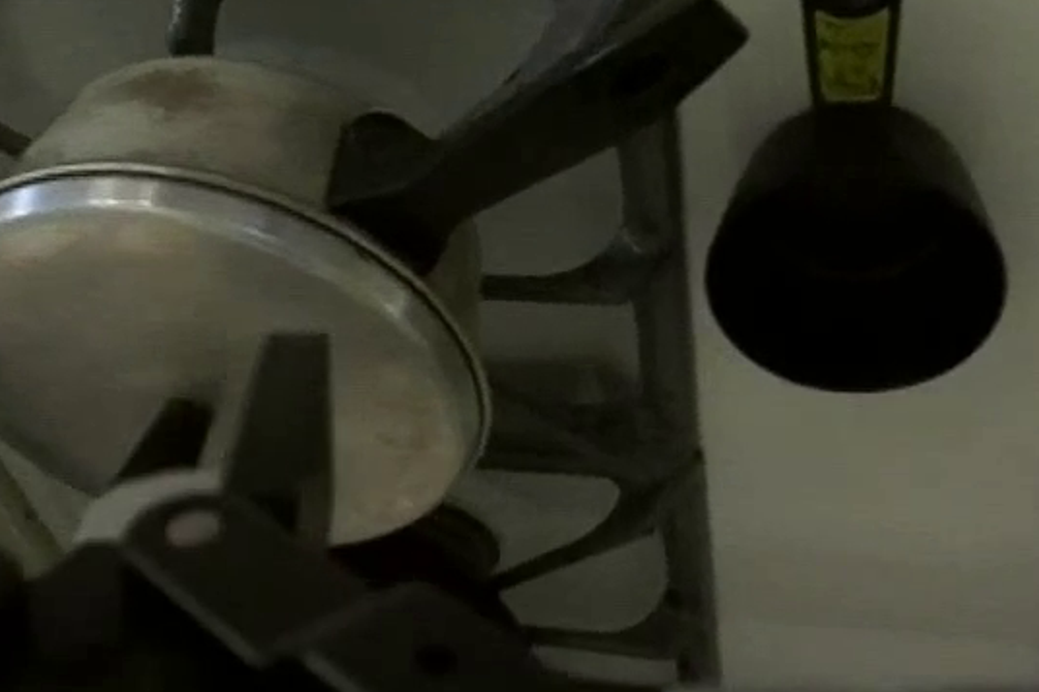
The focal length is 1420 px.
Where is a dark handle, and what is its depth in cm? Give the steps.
Location: (594, 99)
Opposite edges: (519, 86), (567, 168)
Size in pixels = sqrt((567 - 519)^2 + (168 - 86)^2) = 95 px
True size: about 2.3 cm
Distance = focal length * true size / size in pixels = 1420 * 2.3 / 95 = 34.4 cm
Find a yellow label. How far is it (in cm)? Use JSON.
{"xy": [853, 41], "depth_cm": 34.0}
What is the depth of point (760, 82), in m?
0.398
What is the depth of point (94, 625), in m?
0.111
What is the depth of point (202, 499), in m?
0.118
